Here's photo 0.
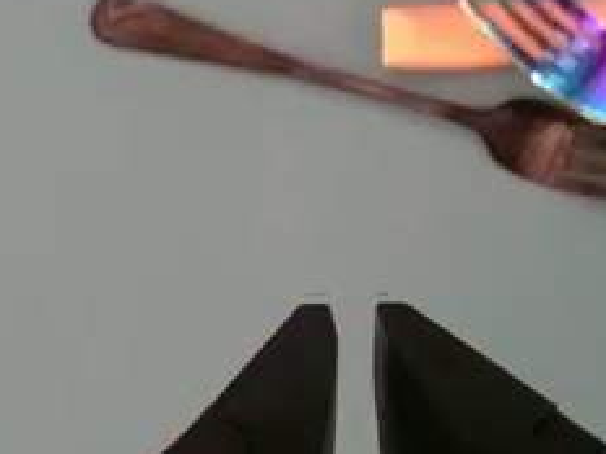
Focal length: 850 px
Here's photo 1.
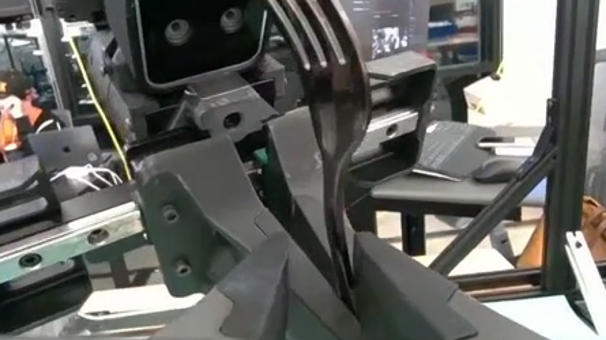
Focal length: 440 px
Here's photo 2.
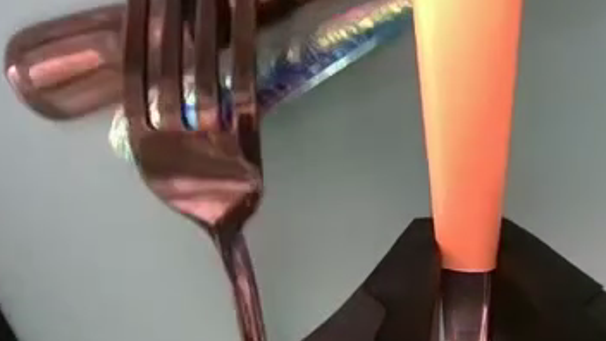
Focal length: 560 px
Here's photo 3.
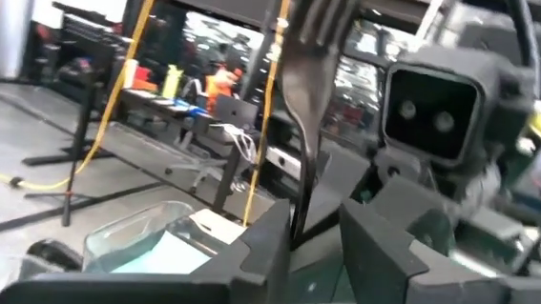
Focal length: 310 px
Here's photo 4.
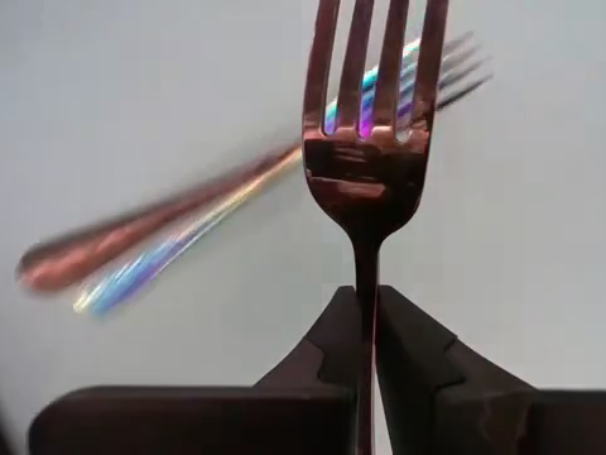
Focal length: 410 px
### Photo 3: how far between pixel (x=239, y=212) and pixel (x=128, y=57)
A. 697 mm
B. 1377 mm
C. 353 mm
B. 1377 mm

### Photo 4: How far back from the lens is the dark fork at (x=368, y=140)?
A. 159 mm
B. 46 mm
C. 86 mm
C. 86 mm

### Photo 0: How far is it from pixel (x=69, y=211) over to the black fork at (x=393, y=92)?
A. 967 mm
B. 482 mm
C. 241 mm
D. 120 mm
D. 120 mm

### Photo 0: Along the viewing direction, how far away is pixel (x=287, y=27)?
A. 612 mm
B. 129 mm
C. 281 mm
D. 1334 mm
C. 281 mm

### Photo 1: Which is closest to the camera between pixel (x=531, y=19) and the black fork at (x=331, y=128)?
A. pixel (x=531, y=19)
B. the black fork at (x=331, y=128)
B. the black fork at (x=331, y=128)

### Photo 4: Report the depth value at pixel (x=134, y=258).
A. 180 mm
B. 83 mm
A. 180 mm

